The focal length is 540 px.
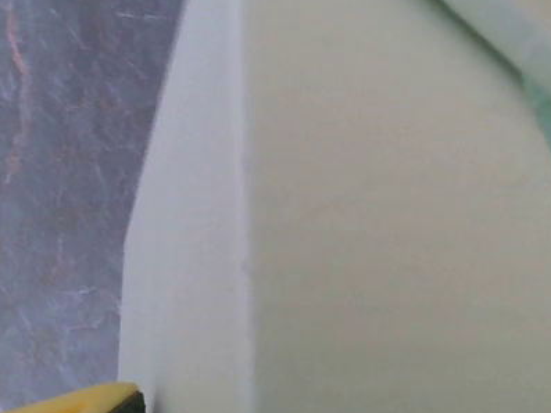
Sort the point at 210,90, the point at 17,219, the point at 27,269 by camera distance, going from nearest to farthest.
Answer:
the point at 210,90 < the point at 17,219 < the point at 27,269

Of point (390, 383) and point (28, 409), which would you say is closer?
point (390, 383)

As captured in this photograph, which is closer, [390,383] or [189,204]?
[390,383]

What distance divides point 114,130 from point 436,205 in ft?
0.665

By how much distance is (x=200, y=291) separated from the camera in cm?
7.4

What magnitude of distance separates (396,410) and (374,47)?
4.1 cm

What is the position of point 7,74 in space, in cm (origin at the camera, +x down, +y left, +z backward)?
(-6.5, 13.0, -27.7)

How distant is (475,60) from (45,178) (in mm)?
278

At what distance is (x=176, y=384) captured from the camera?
8.4cm

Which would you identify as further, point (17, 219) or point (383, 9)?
point (17, 219)

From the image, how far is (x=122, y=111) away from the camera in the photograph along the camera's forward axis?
229 millimetres

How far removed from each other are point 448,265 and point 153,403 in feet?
0.217

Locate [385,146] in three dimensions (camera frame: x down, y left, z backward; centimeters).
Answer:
(-0.7, -1.2, -6.0)

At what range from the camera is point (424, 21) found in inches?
2.66

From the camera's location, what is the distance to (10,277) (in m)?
0.410

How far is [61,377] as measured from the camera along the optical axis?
44.1 centimetres

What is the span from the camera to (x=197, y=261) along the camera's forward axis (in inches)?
3.03

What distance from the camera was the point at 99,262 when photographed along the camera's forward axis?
30.6cm

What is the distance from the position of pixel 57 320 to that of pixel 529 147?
382mm

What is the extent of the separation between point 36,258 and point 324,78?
13.43 inches

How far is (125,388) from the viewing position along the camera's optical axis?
0.090 m

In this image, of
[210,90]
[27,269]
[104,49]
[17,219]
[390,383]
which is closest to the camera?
[390,383]

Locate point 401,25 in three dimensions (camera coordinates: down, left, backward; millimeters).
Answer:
(-23, -16, -66)
